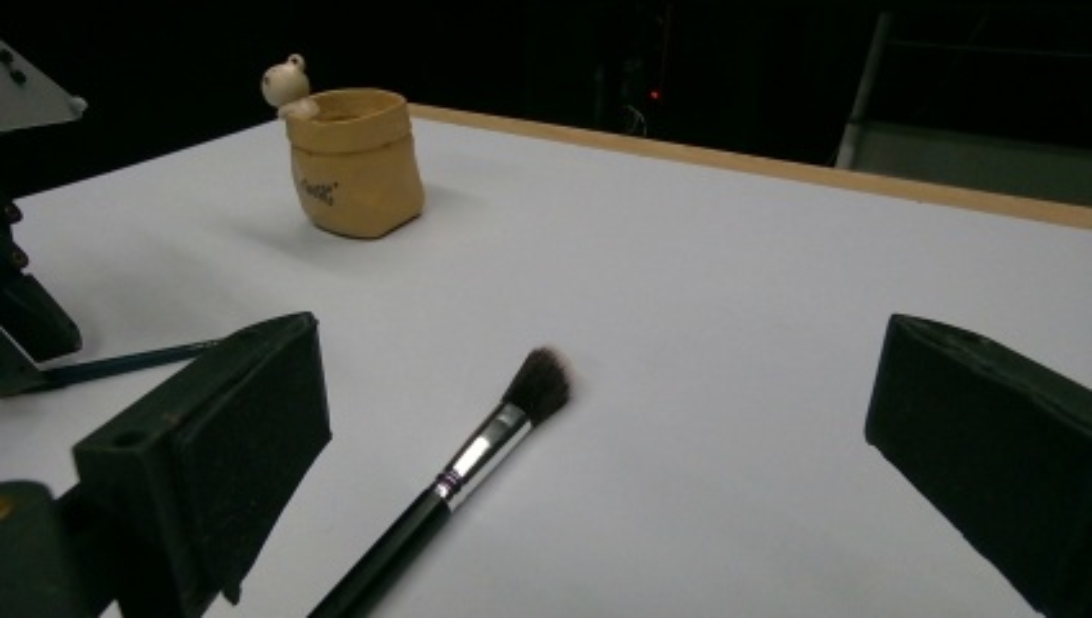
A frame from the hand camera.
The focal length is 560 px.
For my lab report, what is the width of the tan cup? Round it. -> I'd say 8 centimeters.
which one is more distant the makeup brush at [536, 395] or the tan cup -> The tan cup sits farther back.
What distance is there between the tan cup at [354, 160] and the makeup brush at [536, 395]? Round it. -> 20 centimeters or so.
